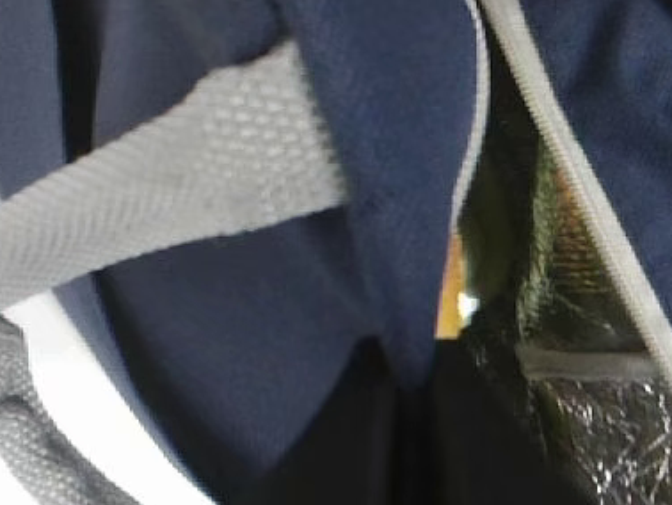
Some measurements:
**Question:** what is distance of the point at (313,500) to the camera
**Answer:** ~3.1 inches

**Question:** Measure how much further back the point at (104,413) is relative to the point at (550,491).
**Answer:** ~8.9 inches

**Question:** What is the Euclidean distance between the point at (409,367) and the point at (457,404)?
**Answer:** ~0.4 inches

